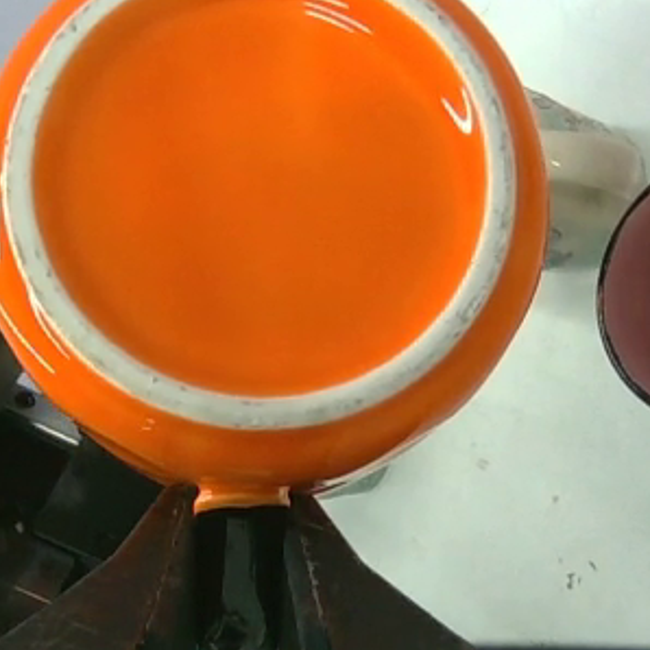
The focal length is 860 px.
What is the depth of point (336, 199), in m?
0.121
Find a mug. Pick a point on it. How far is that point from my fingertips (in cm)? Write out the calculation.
Where the fingertips would meet: pixel (240, 504), depth ≈ 14.9 cm
Mug: pixel (258, 186), depth ≈ 12.1 cm
Ahead = object depth - fingertip depth = 12.1 - 14.9 = -2.8 cm
Right of the fingertips ≈ 0.3 cm
Down from the fingertips ≈ -4.8 cm
Total distance = sqrt(ahead^2 + right^2 + down^2) = sqrt((-2.8)^2 + 0.3^2 + (-4.8)^2) = 5.6 cm
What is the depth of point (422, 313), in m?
0.117
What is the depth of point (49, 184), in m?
0.118
